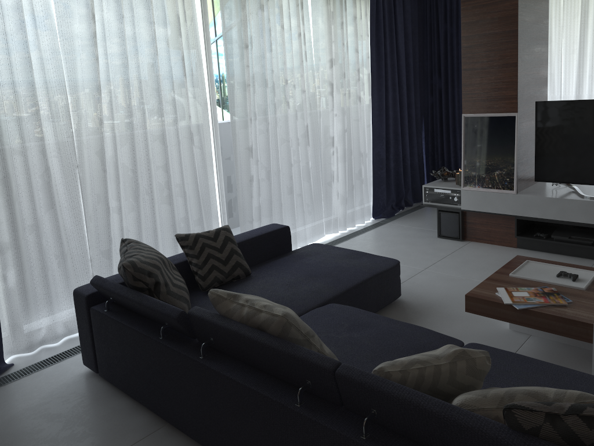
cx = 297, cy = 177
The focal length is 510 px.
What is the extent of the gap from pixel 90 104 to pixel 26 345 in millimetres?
1583

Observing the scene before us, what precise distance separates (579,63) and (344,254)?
344cm

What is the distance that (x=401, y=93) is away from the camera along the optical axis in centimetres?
608

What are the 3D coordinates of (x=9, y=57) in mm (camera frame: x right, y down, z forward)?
(-1688, -701, 3009)

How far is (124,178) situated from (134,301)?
4.62ft

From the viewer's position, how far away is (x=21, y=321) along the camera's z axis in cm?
318

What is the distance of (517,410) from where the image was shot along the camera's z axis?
1.33 m

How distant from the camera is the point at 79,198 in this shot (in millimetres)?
3387

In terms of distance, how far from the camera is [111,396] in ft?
8.83

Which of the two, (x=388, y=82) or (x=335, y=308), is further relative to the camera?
(x=388, y=82)

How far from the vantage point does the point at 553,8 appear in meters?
5.44

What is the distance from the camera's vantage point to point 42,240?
3228 millimetres

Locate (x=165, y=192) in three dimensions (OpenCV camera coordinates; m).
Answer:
(-0.99, 0.12, 3.86)

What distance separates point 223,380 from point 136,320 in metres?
0.75

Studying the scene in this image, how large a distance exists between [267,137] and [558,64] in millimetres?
3307

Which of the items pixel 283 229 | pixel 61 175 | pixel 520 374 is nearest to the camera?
pixel 520 374

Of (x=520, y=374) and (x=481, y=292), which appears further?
(x=481, y=292)

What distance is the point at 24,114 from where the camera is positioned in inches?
123

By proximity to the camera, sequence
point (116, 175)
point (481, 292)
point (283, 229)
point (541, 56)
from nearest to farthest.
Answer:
point (481, 292), point (116, 175), point (283, 229), point (541, 56)

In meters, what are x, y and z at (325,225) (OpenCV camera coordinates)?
(0.29, 0.49, 5.24)

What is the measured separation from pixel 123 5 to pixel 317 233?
109 inches

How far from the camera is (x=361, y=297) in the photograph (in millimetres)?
3252
